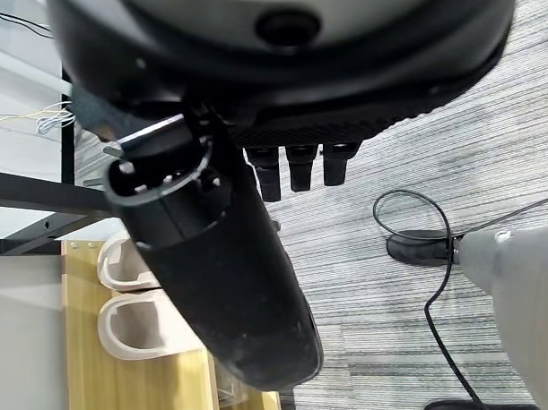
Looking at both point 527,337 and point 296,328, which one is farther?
point 527,337

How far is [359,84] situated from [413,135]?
63.4cm

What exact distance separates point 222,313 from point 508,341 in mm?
225

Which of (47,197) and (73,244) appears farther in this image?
(73,244)

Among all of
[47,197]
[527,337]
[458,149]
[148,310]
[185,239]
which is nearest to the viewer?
[185,239]

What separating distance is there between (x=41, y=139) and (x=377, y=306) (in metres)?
1.27

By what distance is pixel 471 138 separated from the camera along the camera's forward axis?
559 mm

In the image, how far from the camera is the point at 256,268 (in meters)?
0.07

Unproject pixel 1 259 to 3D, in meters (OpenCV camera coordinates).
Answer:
(-0.397, 0.079, 0.379)

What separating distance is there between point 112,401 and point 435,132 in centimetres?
79.3

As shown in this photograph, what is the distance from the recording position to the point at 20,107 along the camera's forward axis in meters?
0.96

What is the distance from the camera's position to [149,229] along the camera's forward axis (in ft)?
0.21

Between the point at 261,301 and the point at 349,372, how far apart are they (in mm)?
651

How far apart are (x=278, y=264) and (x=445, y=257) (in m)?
0.56

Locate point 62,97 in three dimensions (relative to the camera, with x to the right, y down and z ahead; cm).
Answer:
(-87.6, -44.7, 110.6)

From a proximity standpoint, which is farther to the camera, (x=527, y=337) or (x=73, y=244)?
(x=73, y=244)

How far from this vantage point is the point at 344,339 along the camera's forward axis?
61.0 cm

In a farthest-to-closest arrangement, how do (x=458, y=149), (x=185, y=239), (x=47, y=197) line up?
(x=458, y=149) > (x=47, y=197) > (x=185, y=239)

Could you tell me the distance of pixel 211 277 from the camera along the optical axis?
7.0 centimetres

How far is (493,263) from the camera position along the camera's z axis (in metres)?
0.27

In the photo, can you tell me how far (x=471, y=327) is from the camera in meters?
0.51

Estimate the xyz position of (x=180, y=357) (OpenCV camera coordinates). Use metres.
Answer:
(-0.140, 0.229, 0.395)

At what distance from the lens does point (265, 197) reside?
155 millimetres
